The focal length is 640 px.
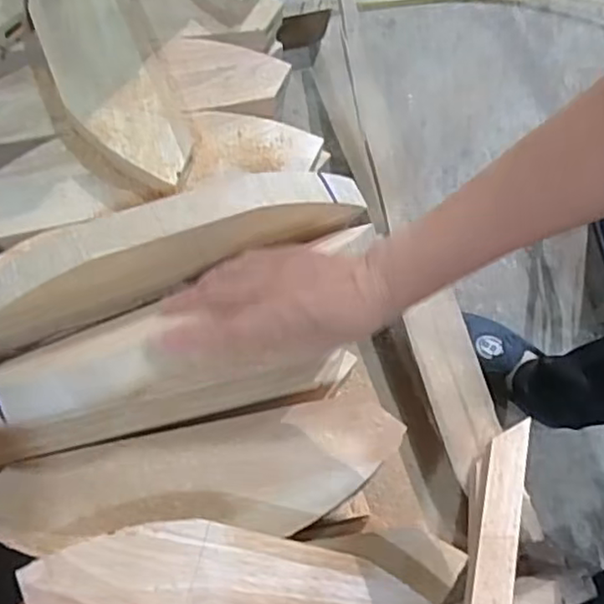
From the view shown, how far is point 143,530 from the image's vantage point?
44.0cm

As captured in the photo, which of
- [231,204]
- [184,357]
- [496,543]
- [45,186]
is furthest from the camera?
[496,543]

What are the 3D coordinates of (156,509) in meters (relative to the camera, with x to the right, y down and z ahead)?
(-0.108, 0.153, 0.472)

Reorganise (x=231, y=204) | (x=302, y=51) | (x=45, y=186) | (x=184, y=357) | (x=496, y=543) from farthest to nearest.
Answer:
1. (x=302, y=51)
2. (x=496, y=543)
3. (x=45, y=186)
4. (x=231, y=204)
5. (x=184, y=357)

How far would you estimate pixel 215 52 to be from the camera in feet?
2.085

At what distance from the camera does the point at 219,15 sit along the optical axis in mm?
646

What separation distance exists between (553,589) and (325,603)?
46.1 cm

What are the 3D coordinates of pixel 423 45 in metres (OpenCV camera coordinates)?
(0.221, -0.467, 1.162)

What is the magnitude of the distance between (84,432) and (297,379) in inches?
6.75

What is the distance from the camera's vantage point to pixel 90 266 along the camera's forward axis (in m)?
0.449

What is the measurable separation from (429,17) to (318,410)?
0.939m

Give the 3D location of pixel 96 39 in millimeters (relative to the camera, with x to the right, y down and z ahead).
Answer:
(-194, -247, 589)

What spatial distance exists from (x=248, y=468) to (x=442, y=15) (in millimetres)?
1013

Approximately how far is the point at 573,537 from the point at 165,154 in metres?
0.740

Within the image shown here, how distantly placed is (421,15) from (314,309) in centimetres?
95.6

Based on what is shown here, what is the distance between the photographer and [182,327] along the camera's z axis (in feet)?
1.410

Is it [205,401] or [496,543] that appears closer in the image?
[205,401]

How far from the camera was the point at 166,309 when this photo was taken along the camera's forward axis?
0.457 meters

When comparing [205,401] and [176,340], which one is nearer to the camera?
[176,340]

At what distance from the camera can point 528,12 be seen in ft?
4.026

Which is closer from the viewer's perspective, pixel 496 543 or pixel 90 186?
pixel 90 186

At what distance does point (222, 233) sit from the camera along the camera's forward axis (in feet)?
1.595

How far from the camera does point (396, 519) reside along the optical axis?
87.3cm
